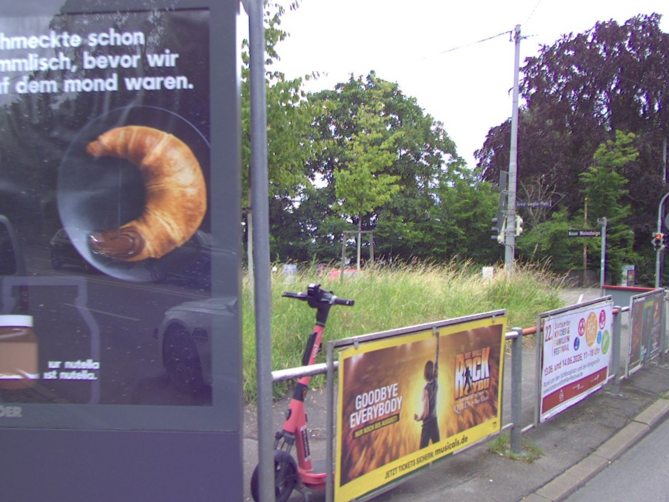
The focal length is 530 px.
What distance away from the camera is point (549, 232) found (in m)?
32.2

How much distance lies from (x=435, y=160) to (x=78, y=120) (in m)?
36.4

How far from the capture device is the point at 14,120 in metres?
2.31

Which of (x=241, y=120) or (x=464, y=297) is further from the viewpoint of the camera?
(x=464, y=297)

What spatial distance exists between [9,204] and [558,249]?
33.8 meters

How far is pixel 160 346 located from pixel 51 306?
2819 mm

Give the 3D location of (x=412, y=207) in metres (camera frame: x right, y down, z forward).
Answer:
(4.34, -2.35, 31.50)

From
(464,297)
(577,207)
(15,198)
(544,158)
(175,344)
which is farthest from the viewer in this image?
(544,158)

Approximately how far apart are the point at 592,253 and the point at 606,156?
5698 millimetres

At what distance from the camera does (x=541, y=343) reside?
15.3ft

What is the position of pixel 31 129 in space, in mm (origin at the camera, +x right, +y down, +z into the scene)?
(-1387, -540, 2306)

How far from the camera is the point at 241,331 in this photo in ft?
18.3

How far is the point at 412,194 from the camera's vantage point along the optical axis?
3310cm

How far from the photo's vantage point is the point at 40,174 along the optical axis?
2313 mm

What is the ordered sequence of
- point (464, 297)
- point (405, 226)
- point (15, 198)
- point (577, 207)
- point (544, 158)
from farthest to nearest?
1. point (544, 158)
2. point (577, 207)
3. point (405, 226)
4. point (464, 297)
5. point (15, 198)

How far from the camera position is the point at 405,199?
31495 millimetres

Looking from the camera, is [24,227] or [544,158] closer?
[24,227]

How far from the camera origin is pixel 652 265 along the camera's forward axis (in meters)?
36.7

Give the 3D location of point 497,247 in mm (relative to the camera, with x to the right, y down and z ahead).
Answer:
(9814, -151, 34353)

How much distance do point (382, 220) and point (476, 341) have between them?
2293 centimetres

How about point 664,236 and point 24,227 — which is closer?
point 24,227

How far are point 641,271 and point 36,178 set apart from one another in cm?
3989

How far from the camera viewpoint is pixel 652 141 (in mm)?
35751
